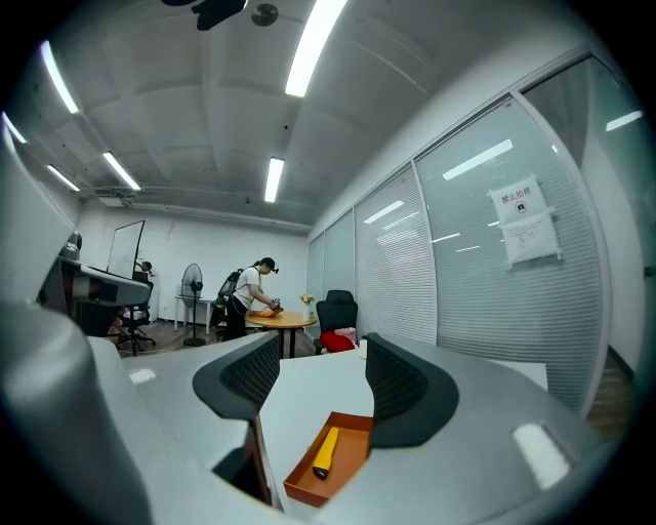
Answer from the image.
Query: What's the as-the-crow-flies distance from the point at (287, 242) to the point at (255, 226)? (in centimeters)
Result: Straight line: 94.7cm.
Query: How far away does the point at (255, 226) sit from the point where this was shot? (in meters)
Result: It's roughly 3.809m from the lens.
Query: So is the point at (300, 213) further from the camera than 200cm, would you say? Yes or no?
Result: yes
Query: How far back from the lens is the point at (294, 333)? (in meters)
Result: It's 2.066m away.
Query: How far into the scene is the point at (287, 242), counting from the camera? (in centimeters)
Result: Roughly 402.9cm from the viewpoint.
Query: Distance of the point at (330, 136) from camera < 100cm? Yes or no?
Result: no
